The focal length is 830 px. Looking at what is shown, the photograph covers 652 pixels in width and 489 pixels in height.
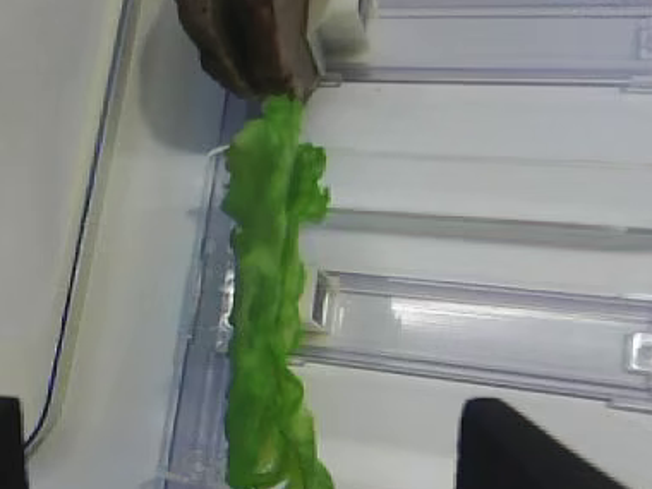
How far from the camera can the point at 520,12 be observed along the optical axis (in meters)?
0.334

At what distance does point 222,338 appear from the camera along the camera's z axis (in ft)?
1.047

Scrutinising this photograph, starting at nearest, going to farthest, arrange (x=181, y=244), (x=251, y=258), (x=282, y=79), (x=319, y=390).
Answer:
(x=251, y=258) < (x=282, y=79) < (x=319, y=390) < (x=181, y=244)

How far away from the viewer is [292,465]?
227mm

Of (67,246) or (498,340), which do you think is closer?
(498,340)

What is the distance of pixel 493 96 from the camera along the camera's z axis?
326 millimetres

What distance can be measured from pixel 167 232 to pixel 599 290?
163 mm

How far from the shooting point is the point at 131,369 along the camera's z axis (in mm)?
322

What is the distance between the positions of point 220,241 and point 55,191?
0.252 ft

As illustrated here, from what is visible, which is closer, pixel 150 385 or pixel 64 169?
pixel 150 385

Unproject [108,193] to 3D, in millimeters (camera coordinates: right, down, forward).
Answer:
(-91, -22, 345)

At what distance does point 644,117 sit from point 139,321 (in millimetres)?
202

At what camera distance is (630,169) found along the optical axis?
310 mm

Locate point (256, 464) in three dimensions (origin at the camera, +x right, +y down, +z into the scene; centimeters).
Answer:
(-1.9, 6.0, 22.6)

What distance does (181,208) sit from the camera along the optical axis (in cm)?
33.7

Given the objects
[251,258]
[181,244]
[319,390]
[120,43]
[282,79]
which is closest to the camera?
[251,258]

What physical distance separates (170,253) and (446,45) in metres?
0.136

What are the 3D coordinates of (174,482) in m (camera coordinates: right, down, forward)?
(-0.057, 0.089, 0.308)

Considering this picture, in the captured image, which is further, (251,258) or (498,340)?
(498,340)

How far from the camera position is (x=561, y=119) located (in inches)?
12.57

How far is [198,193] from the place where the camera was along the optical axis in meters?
0.337

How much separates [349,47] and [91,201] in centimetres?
12.1

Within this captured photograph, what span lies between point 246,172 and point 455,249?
10.9 cm
